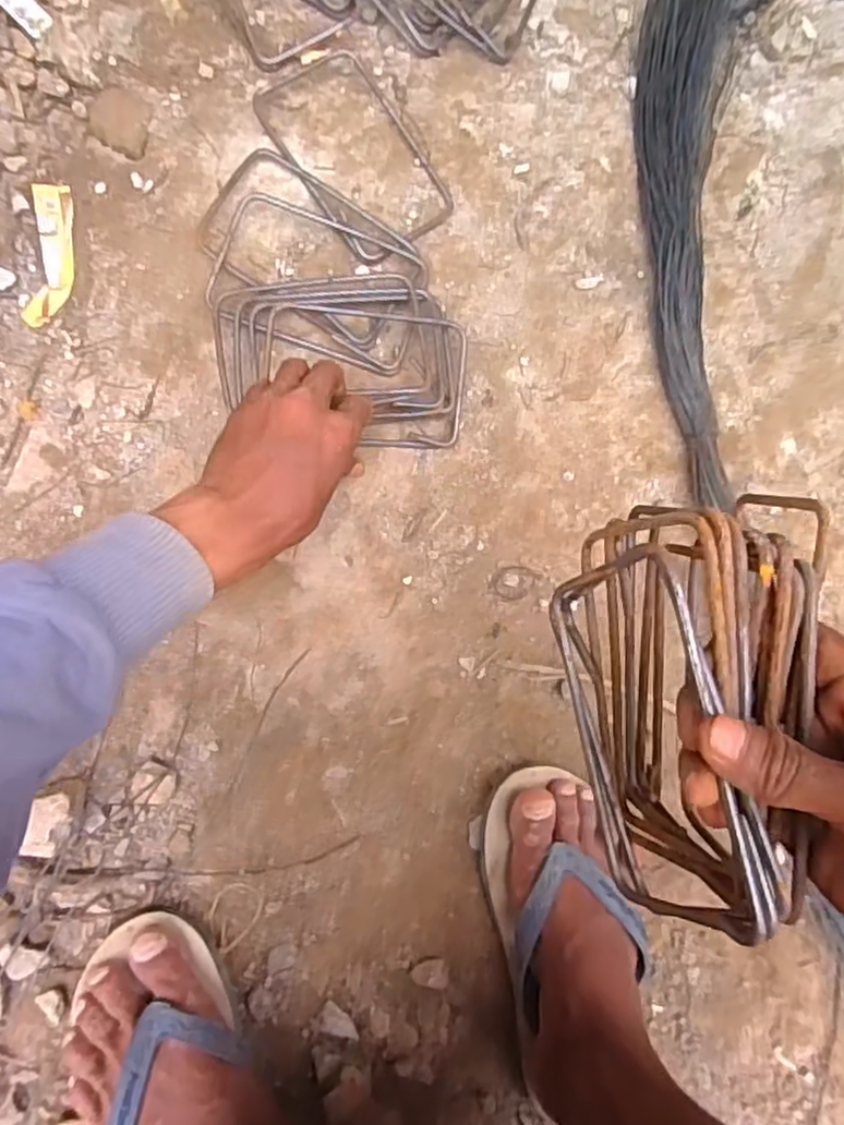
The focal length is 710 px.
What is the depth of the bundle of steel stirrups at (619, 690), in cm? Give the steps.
Edge pixels: (763, 494), (735, 942)
Real span ≈ 19.3 cm
Apparent span = √((763 − 735)² + (942 − 494)²) = 449 px
Depth = focal length × real span ÷ apparent span = 710 × 19.3 ÷ 449 = 30.5 cm
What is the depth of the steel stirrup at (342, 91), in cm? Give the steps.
Edge pixels: (296, 71), (417, 241)
Real span ≈ 15.7 cm
Apparent span = √((417 − 296)² + (241 − 71)²) = 209 px
Depth = focal length × real span ÷ apparent span = 710 × 15.7 ÷ 209 = 53.3 cm
